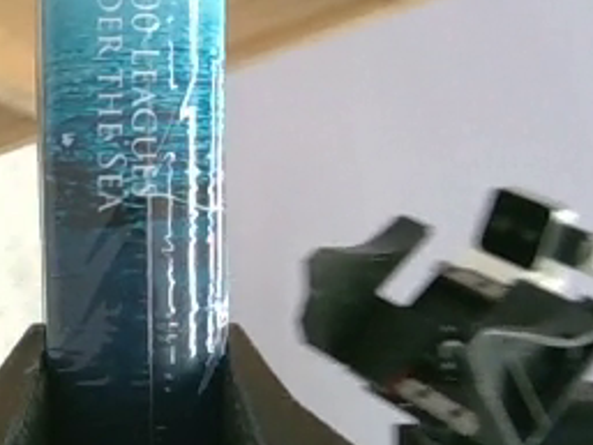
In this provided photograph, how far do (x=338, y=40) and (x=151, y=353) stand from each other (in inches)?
33.12

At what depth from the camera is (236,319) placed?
37.15 inches

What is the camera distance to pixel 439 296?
20.96 inches

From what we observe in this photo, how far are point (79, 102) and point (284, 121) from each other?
2.721ft

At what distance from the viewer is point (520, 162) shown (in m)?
0.901

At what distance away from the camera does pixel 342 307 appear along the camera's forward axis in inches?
20.08

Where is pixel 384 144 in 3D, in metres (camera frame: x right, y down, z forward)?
(0.083, -0.078, 0.920)

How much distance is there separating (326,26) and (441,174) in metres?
0.430

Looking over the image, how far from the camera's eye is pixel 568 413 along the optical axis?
503 millimetres

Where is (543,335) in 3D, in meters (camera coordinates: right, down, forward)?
(0.115, 0.053, 0.455)

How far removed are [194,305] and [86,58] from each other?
34mm

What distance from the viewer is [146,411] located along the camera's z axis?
114 millimetres

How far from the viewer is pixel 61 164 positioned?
0.113 metres

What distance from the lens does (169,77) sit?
0.373ft

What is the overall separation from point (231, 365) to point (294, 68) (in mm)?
841

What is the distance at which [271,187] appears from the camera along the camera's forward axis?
0.938 meters

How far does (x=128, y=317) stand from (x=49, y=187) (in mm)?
19

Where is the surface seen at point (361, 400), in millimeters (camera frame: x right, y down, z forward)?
(60, 175, 919)
